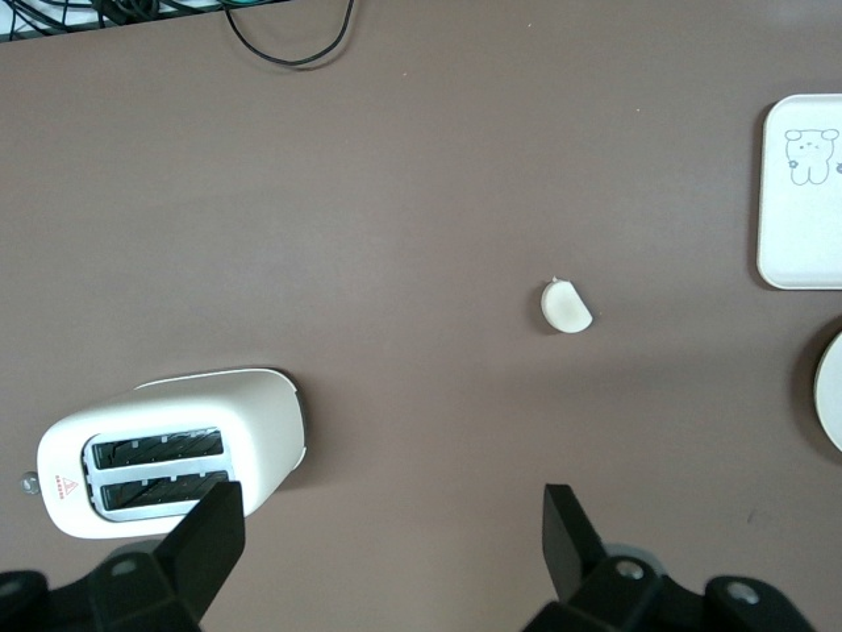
- From this vantage point, how far off is the Rabbit tray? Roughly is fine. Say it as you would aloud.
- Fifty-nine centimetres
- Depth of the white two-slot toaster from the viewer? Roughly is fine. Say it as you would aloud.
- Fifty-three centimetres
- Looking at the bun, how wide is it? Roughly is fine. Say it as you would aloud.
- Five centimetres
- How far is the bun from me, looking through this camera? Roughly is fine. Say it as you would aloud.
- Fifty-eight centimetres
- Estimate, in the real 3D scene, the distance from the bun at [566, 307] to the white two-slot toaster at [173, 449]. Roughly is fine. Say it as you would aloud.
- Forty-five centimetres
